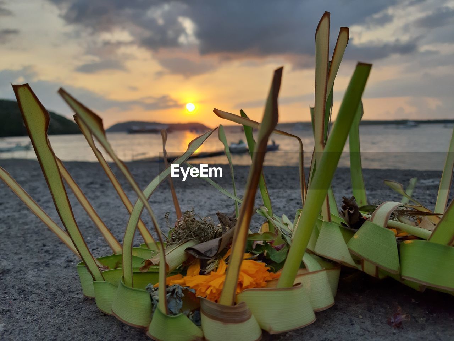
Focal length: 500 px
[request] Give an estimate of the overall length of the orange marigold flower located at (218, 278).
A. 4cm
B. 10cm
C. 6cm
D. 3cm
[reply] C
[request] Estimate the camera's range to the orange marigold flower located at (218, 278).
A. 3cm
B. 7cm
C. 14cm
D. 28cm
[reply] D
